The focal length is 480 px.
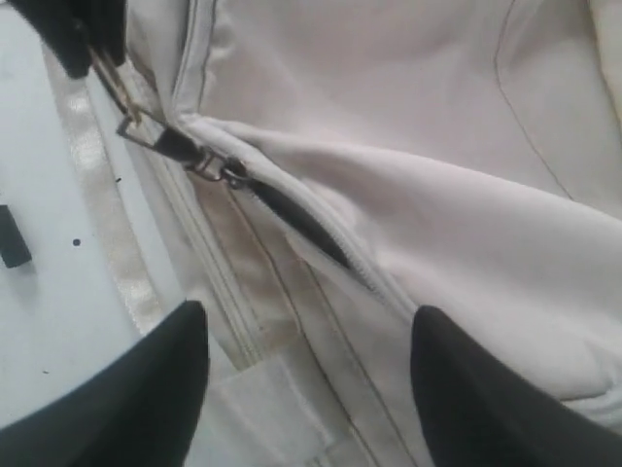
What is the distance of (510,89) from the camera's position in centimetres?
30.8

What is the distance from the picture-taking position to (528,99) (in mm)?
309

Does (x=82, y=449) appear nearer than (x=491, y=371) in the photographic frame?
Yes

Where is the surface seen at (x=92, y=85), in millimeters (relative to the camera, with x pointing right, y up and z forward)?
(-126, 75, 281)

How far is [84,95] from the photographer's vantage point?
280 millimetres

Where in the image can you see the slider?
(209, 165)

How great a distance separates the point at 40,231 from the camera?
27.5 cm

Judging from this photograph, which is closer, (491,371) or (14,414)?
(491,371)

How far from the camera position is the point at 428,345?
0.105 metres

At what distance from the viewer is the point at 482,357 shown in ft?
0.301

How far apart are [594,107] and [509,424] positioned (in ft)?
1.007

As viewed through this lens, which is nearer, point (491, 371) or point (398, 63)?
point (491, 371)

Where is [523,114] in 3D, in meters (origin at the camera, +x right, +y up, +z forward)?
(0.135, 0.064, 0.306)

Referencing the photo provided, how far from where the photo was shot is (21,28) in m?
0.280

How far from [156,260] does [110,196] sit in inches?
1.82

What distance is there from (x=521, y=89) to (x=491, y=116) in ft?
0.098

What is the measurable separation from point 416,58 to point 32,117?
0.753 ft

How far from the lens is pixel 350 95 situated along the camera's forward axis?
284mm
